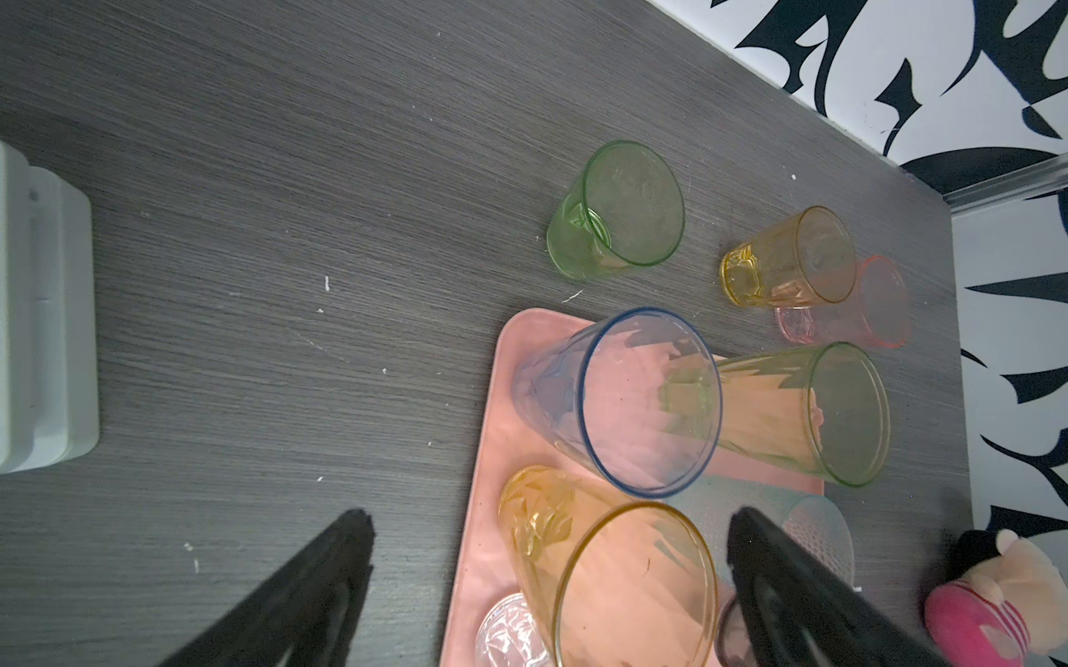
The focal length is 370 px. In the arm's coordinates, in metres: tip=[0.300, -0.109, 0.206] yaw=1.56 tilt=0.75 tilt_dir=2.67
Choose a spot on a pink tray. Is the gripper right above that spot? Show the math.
Pink tray: pixel (513, 448)
Where the gripper would land: (439, 445)
Error right in the picture ≈ 0.055 m
Error up in the picture ≈ -0.003 m
Picture right, in the arm's axes = (cos(yaw), sin(yaw)) = (cos(1.56), sin(1.56)) = (0.011, 1.000)
Picture up, in the arm's axes = (-sin(yaw), cos(yaw)) = (-1.000, 0.011)
Move = error right × picture right + error up × picture up = 0.055 × (0.011, 1.000) + (-0.003) × (-1.000, 0.011) = (0.004, 0.055) m
Goal = tip + move = (0.300, -0.109) + (0.004, 0.055) = (0.304, -0.054) m
Distance to move = √(0.004² + 0.055²) = 0.055 m
Lined up (within 0.02 m)? 0.055 ≥ 0.02, so no
